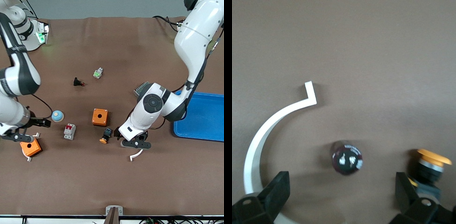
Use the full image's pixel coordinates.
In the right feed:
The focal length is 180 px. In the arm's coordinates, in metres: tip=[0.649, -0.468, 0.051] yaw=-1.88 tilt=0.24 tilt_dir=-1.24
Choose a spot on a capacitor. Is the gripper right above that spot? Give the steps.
Capacitor: pixel (346, 158)
Spot straight below the gripper: (336, 168)
Offset right in the picture ~ 0.005 m
Offset up in the picture ~ 0.020 m
Picture right, in the arm's axes = (cos(yaw), sin(yaw)) = (cos(-1.88), sin(-1.88)) = (-0.304, -0.953)
Picture up, in the arm's axes = (-sin(yaw), cos(yaw)) = (0.953, -0.304)
Move = offset right * picture right + offset up * picture up = 0.005 * (-0.304, -0.953) + 0.020 * (0.953, -0.304) = (0.018, -0.011) m
New position = tip + move = (0.649, -0.468) + (0.018, -0.011) = (0.667, -0.479) m
Distance to move = sqrt(0.018**2 + (-0.011)**2) = 0.021 m
Lined up (within 0.02 m)? 0.021 >= 0.02, so no
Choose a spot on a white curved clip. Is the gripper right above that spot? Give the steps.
White curved clip: pixel (264, 135)
Spot straight below the gripper: (336, 168)
Offset right in the picture ~ -0.075 m
Offset up in the picture ~ 0.043 m
Picture right, in the arm's axes = (cos(yaw), sin(yaw)) = (cos(-1.88), sin(-1.88)) = (-0.304, -0.953)
Picture up, in the arm's axes = (-sin(yaw), cos(yaw)) = (0.953, -0.304)
Move = offset right * picture right + offset up * picture up = -0.075 * (-0.304, -0.953) + 0.043 * (0.953, -0.304) = (0.064, 0.058) m
New position = tip + move = (0.649, -0.468) + (0.064, 0.058) = (0.713, -0.410) m
Distance to move = sqrt(0.064**2 + 0.058**2) = 0.086 m
Lined up (within 0.02 m)? 0.086 >= 0.02, so no
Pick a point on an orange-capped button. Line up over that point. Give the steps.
Orange-capped button: pixel (430, 168)
Spot straight below the gripper: (336, 168)
Offset right in the picture ~ 0.110 m
Offset up in the picture ~ -0.003 m
Picture right, in the arm's axes = (cos(yaw), sin(yaw)) = (cos(-1.88), sin(-1.88)) = (-0.304, -0.953)
Picture up, in the arm's axes = (-sin(yaw), cos(yaw)) = (0.953, -0.304)
Move = offset right * picture right + offset up * picture up = 0.110 * (-0.304, -0.953) + (-0.003) * (0.953, -0.304) = (-0.036, -0.104) m
New position = tip + move = (0.649, -0.468) + (-0.036, -0.104) = (0.613, -0.572) m
Distance to move = sqrt((-0.036)**2 + (-0.104)**2) = 0.110 m
Already lined up (within 0.02 m)? 0.110 >= 0.02, so no
